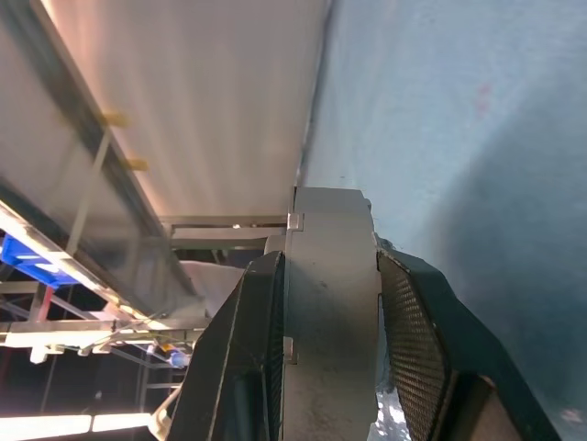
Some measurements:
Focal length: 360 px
For this image, is the spot at pixel <450, 207> less than 10 cm away from the camera? no
I need the actual distance from the spot at pixel <450, 207> to the spot at pixel <284, 375>, not the on-screen one. Report lengths in centimeters. 12
Measure the spot at pixel <177, 137> to the spot at pixel <389, 31>, straight line. Report lengths in centimeters. 56
Is the spot at pixel <177, 137> at less than 48 cm from the camera? no
Compute the depth of the spot at pixel <284, 375> in camera coordinates. Report lengths in centimeters. 9
Do you think the spot at pixel <389, 31> or the spot at pixel <307, 36> is closer to the camera? spot at pixel <389, 31>
